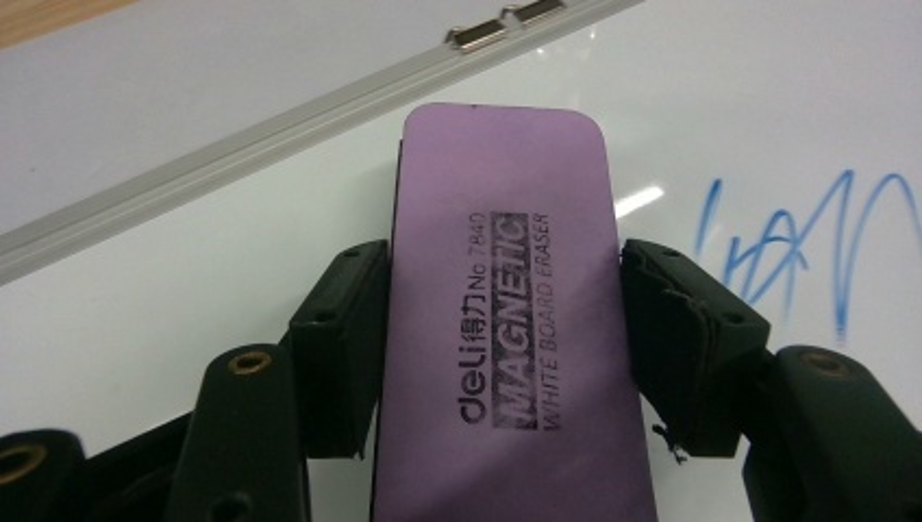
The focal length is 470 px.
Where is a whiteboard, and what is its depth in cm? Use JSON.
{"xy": [746, 94], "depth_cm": 15.7}
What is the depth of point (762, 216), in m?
0.138
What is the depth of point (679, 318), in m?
0.073
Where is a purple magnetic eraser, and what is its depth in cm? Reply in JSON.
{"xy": [514, 446], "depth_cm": 7.7}
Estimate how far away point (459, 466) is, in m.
0.076
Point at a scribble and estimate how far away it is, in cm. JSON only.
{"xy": [786, 233], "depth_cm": 13.5}
